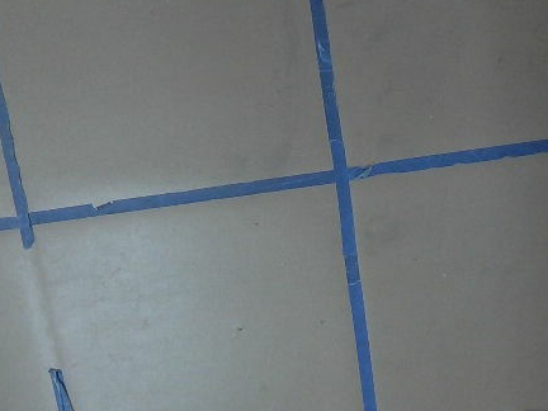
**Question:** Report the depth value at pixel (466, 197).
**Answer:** 43.9 cm.

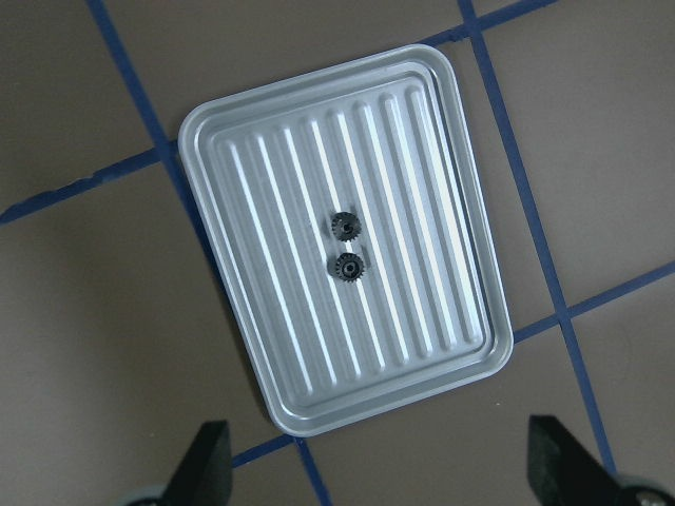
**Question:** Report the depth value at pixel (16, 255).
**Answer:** 34.4 cm.

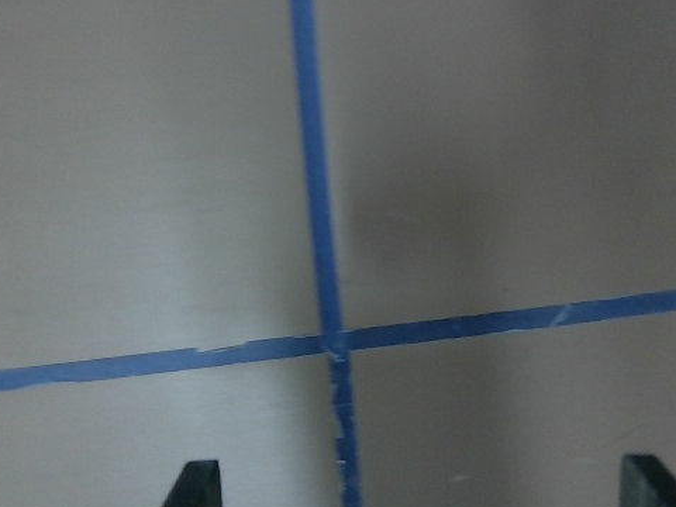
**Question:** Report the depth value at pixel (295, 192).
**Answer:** 29.1 cm.

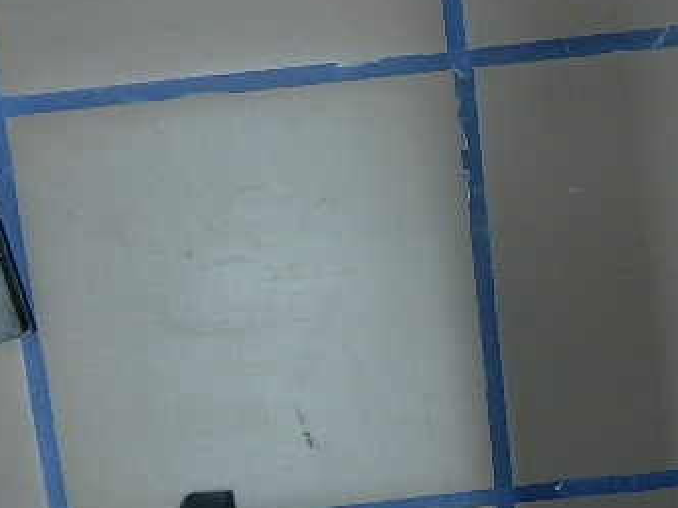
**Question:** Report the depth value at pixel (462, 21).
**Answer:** 46.5 cm.

